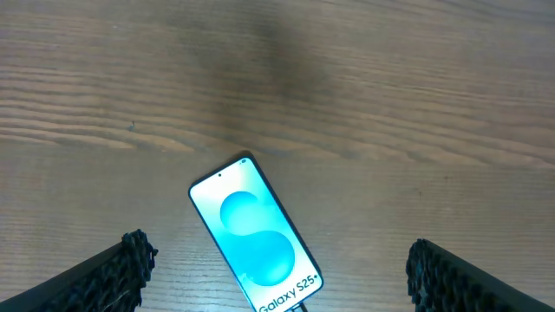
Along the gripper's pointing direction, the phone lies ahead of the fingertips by 5.6 in.
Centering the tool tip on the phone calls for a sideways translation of 0.6 in left.
